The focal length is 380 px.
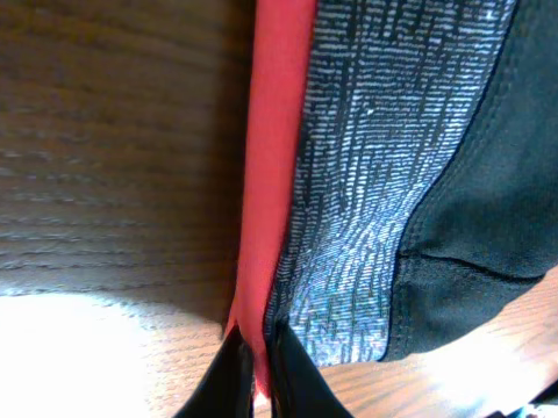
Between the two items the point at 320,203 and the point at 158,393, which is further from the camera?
the point at 158,393

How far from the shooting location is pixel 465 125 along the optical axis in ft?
0.292

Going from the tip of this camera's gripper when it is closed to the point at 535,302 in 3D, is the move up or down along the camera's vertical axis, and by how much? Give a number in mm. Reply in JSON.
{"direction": "down", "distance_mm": 27}

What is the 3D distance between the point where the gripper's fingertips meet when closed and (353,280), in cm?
3.0

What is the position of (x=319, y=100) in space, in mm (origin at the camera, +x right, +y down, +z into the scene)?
(7, -19, 66)

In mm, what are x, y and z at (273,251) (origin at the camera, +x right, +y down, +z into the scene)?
(-1, 8, 76)

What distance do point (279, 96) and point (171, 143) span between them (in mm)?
19

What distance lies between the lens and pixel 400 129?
7.9cm

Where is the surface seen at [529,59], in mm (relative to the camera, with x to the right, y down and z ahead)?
(57, -34, 88)

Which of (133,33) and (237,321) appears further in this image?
(237,321)

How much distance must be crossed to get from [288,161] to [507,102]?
2.38 inches

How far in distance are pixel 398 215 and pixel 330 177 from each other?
0.030m

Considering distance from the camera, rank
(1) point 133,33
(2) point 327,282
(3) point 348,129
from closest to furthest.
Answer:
(1) point 133,33
(3) point 348,129
(2) point 327,282

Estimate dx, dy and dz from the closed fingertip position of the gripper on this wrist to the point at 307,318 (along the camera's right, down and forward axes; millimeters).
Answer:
(13, -5, 4)

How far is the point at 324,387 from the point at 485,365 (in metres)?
0.272

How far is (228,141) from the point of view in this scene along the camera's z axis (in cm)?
6.6

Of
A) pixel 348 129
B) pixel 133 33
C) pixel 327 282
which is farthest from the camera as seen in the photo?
pixel 327 282

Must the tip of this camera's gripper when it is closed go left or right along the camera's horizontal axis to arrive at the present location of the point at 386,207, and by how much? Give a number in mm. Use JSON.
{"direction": "right", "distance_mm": 31}

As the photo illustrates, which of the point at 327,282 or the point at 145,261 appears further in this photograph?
the point at 327,282

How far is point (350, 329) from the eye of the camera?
0.361 ft

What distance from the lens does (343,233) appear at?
8.7 centimetres

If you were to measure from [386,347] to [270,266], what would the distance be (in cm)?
6.7

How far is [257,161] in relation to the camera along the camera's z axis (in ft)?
0.220

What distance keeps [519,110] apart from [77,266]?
0.107 m

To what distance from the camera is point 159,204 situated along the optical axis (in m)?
0.066

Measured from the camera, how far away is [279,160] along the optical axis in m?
0.067

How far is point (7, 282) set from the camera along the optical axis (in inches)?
2.37
